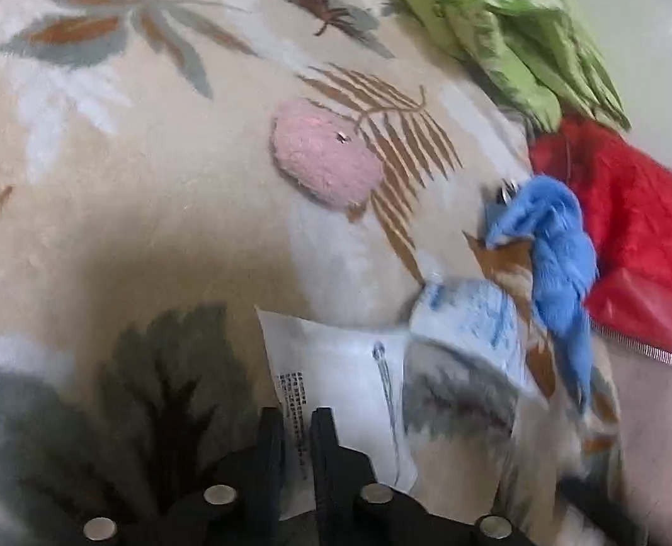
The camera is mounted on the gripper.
Q1. What's the depth to the beige plush blanket at column 60, row 124 in inches?
A1. 4.5 inches

Q2. The pale blue packet at column 470, row 319 or the white printed plastic packet at column 343, row 375: which one is farther away from the camera?
A2. the pale blue packet

Q3. Which object lies further away from the lens, the crumpled blue cloth at column 558, row 257 or the point at column 247, row 213?
A3. the crumpled blue cloth at column 558, row 257

Q4. camera to the point at column 508, row 102 distance pls
Answer in inches.
A4. 13.4 inches

Q5. Order the point at column 603, row 158 and the point at column 61, row 298 by distance to the camera: which is closest?
A5. the point at column 61, row 298

Q6. Depth check: which is nearer the camera, the point at column 171, row 439 or the point at column 381, row 189?
A6. the point at column 171, row 439

